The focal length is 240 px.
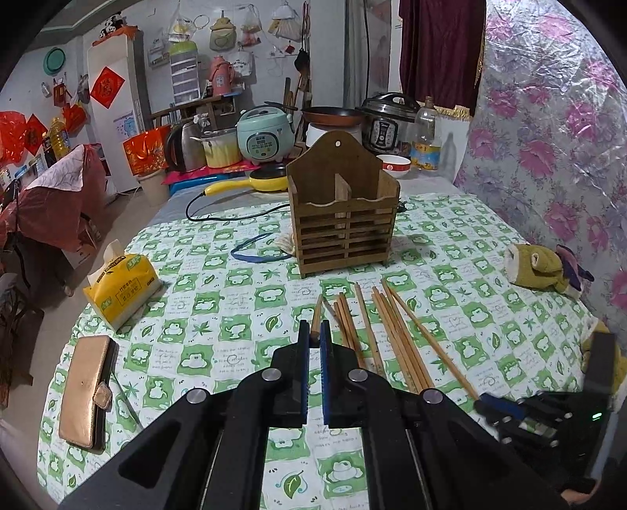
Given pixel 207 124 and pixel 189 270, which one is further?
pixel 207 124

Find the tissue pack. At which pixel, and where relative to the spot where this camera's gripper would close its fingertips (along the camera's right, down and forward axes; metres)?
(124, 283), offset (-0.279, -0.012, 0.141)

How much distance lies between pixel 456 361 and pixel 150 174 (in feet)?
6.922

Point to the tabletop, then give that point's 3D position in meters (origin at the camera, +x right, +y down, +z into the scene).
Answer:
(235, 283), at (-0.118, 0.023, 0.348)

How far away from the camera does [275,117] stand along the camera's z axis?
73.7 centimetres

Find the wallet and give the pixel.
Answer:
(88,387)

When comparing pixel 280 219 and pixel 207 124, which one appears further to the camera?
pixel 207 124

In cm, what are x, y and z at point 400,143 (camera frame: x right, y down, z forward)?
(34.0, -49.0, 82.2)

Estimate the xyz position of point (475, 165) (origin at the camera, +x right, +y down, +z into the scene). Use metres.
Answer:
(0.537, -0.341, 0.622)

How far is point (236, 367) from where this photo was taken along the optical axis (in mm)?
243

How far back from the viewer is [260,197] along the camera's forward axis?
2.066ft

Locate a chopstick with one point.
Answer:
[316,317]

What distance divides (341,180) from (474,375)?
0.986 feet

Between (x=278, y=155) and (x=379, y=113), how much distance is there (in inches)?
16.90

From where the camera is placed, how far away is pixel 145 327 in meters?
0.278

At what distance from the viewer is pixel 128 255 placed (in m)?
0.293

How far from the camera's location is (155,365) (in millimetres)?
233

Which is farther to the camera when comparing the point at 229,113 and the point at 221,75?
the point at 229,113

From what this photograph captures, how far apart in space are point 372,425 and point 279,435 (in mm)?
178

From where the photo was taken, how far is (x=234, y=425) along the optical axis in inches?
2.08

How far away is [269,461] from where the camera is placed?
163 mm

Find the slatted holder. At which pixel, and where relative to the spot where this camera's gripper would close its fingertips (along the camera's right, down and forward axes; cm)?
(345, 220), offset (4.1, -9.7, 18.5)
